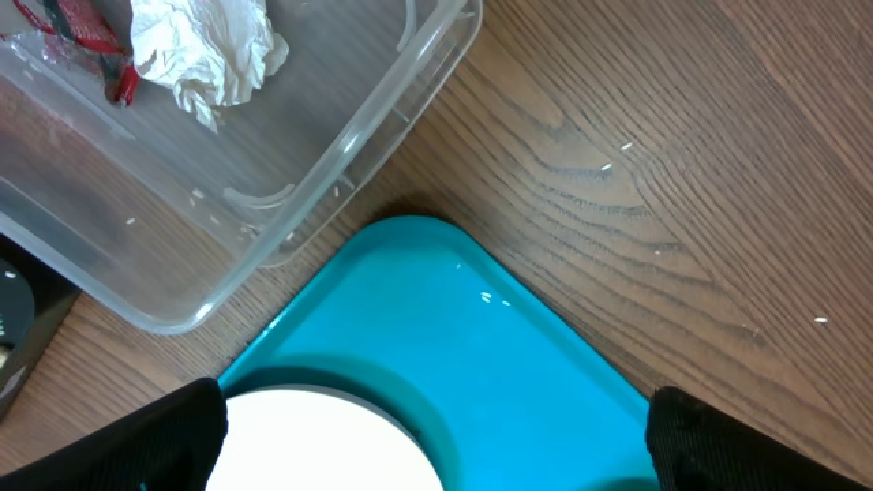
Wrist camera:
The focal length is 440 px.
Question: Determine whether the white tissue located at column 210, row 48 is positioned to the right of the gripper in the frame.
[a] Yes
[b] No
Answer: b

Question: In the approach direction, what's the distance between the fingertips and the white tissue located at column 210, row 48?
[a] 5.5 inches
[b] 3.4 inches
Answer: a

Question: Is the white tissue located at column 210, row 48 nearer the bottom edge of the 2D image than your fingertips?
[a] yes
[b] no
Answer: b

